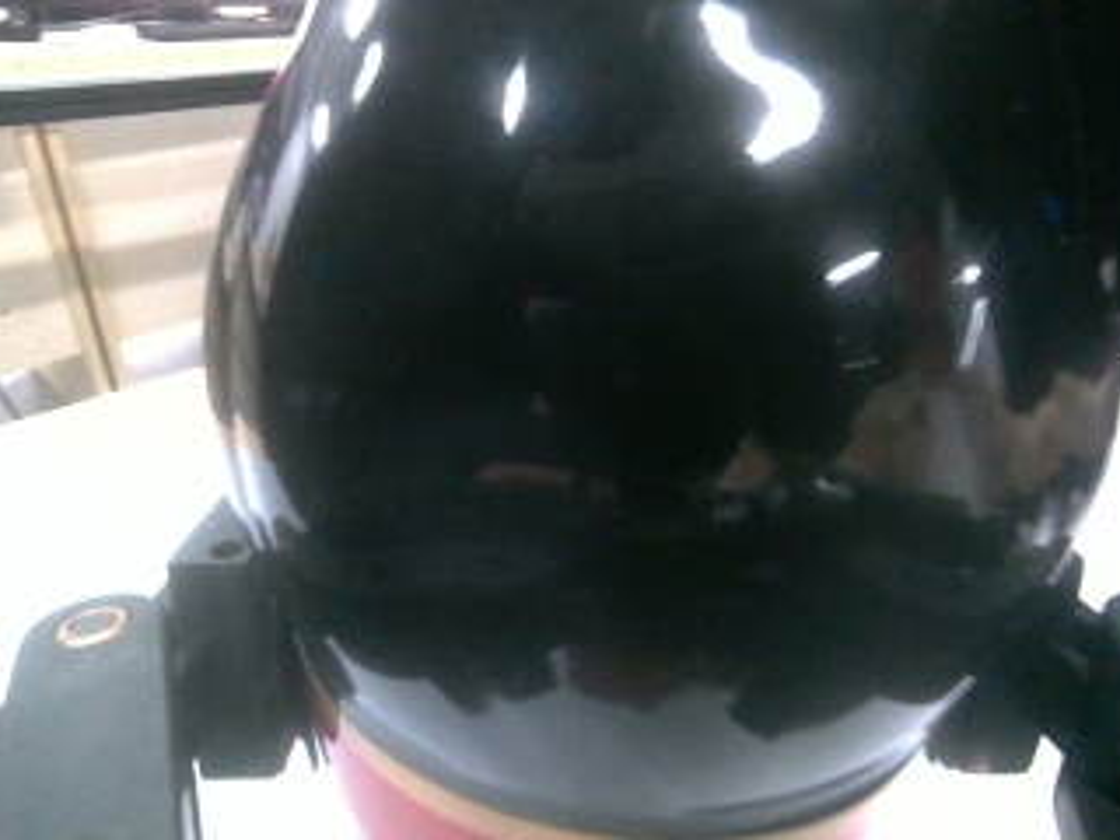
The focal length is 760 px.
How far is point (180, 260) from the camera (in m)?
1.420
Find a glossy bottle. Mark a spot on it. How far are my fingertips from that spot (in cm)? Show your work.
Where the fingertips would meet: at (579, 470), depth: about 11.4 cm
Glossy bottle: at (666, 341), depth: about 5.0 cm
Forward = object depth - fingertip depth = 5.0 - 11.4 = -6.4 cm
Right of the fingertips: about 0.0 cm
Down from the fingertips: about -1.3 cm
Straight-line distance = sqrt(forward^2 + right^2 + down^2) = sqrt((-6.4)^2 + 0.0^2 + (-1.3)^2) = 6.5 cm
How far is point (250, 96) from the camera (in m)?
1.024
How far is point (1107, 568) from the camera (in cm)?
30.5
